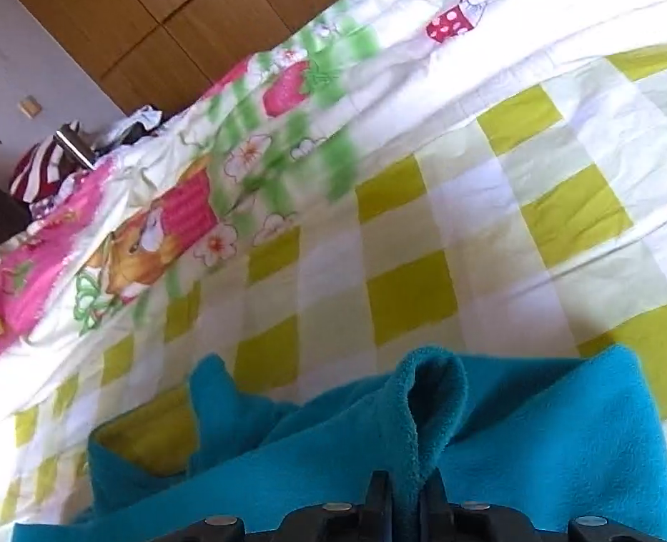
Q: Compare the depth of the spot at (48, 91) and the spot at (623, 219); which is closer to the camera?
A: The spot at (623, 219)
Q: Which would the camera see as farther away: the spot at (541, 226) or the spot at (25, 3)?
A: The spot at (25, 3)
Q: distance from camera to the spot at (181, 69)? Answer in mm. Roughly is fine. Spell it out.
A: Two thousand one hundred forty-nine millimetres
